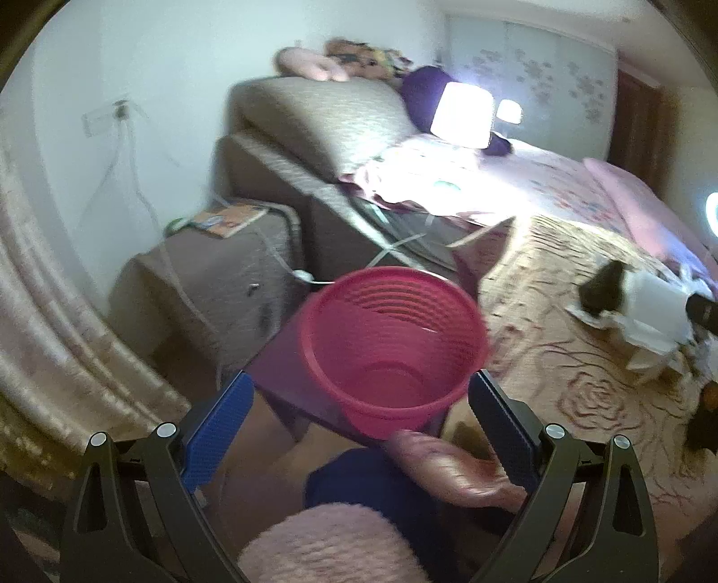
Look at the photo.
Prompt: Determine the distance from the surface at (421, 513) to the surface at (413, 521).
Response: 1.1 centimetres

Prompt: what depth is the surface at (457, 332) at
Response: 33.9 centimetres

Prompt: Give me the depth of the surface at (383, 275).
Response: 37.2 centimetres

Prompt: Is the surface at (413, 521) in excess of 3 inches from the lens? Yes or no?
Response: Yes

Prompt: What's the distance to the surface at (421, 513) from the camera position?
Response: 19.3 centimetres

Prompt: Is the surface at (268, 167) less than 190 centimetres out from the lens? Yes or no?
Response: Yes

